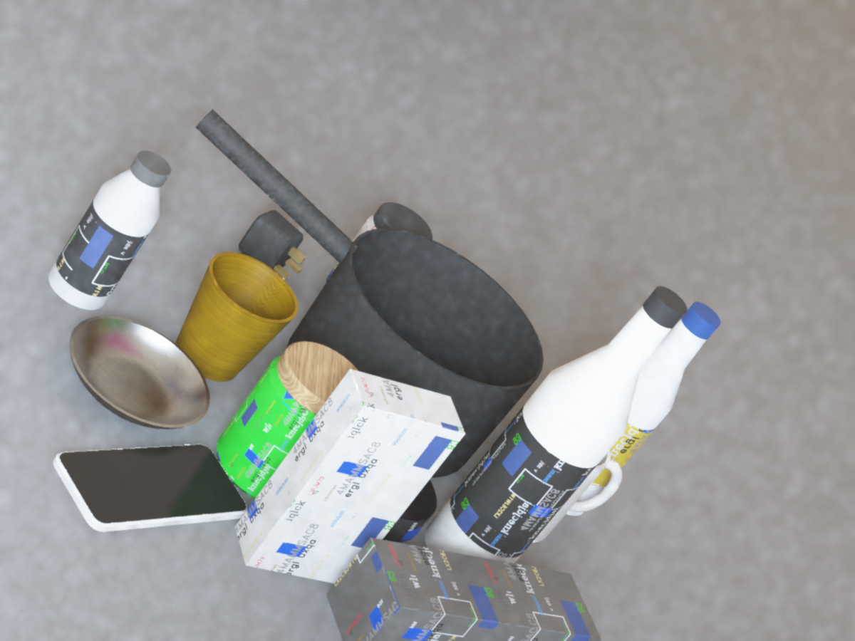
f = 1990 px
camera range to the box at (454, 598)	4.9 ft.
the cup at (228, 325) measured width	0.3 ft.
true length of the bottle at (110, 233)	0.5 ft.
